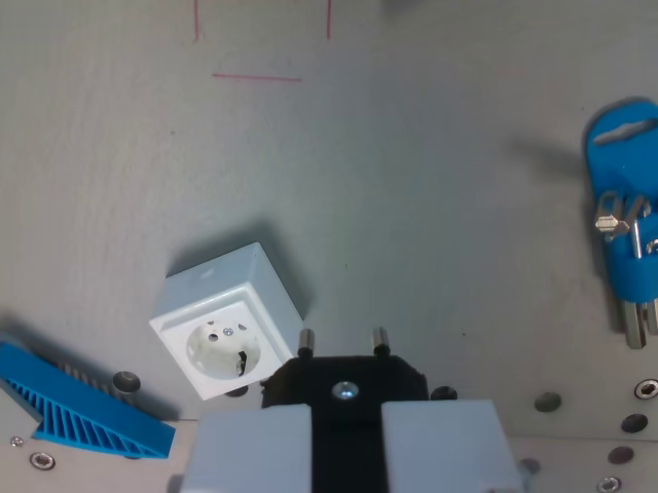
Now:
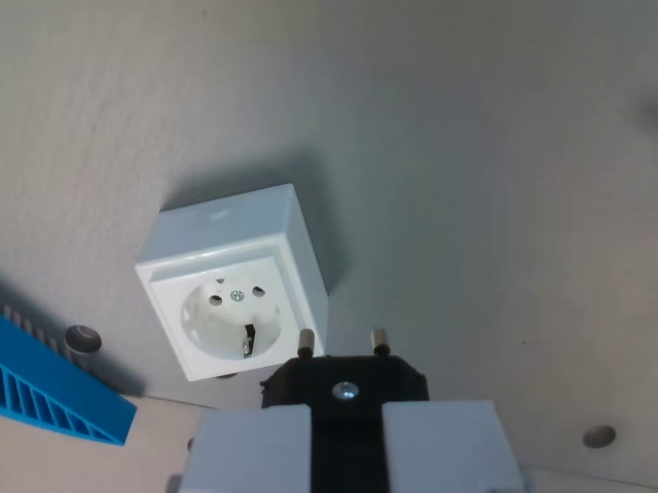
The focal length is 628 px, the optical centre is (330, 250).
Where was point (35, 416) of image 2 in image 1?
[98, 444]
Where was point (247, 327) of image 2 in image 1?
[240, 353]
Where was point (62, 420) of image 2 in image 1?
[118, 445]
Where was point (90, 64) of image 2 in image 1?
[99, 182]
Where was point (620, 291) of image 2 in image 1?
[529, 283]
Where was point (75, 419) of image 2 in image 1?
[128, 443]
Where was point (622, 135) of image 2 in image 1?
[494, 168]
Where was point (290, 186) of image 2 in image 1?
[256, 244]
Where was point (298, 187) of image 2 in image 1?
[263, 243]
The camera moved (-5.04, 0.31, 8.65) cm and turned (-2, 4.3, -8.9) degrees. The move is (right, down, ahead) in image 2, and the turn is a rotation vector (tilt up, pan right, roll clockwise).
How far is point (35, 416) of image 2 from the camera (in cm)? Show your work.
Same point in image 1: (98, 444)
Lens distortion: small
With the camera's turn undone = (98, 444) rotated by (2, -4.3, 8.9) degrees = (19, 384)
Shift in y = 384 - 416 = -32 px
Pixels from centre = 384 - 250 = 134 px
Depth = (focal length × move down - pixels from centre × move ahead) / shift = (628 × 0.31 - 134 × 8.65) / (-32) = (194.68 - 1159.1) / (-32) = -964.42 / (-32) = 30.1 cm
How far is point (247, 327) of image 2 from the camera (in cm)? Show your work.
Same point in image 1: (240, 353)
Lens distortion: small
With the camera's turn undone = (240, 353) rotated by (2, -4.3, 8.9) degrees = (179, 313)
Shift in x = 179 - 247 = -68 px
Pixels from centre = 179 - 330 = -151 px
Depth = (focal length × move right - pixels from centre × move ahead) / shift = (628 × (-5.04) - (-151) × 8.65) / (-68) = (-3165.12 - (-1306.15)) / (-68) = -1858.97 / (-68) = 27.3 cm
